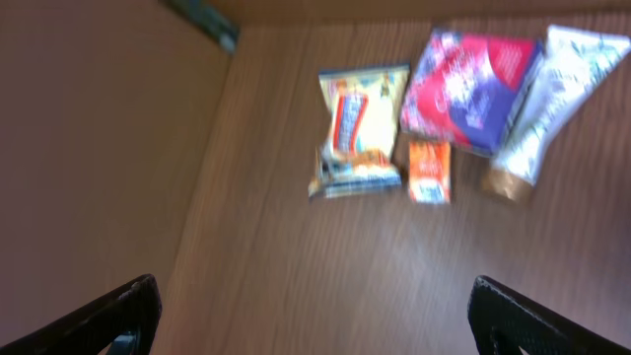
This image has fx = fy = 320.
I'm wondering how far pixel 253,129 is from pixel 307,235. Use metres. Approx. 0.22 metres
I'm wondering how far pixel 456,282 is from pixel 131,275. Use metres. Approx. 0.52 metres
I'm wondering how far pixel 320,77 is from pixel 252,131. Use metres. Approx. 0.16 metres
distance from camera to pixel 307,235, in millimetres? Approx. 499 millimetres
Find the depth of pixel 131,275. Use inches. Approx. 22 inches
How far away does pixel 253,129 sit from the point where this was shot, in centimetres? Approx. 59 centimetres
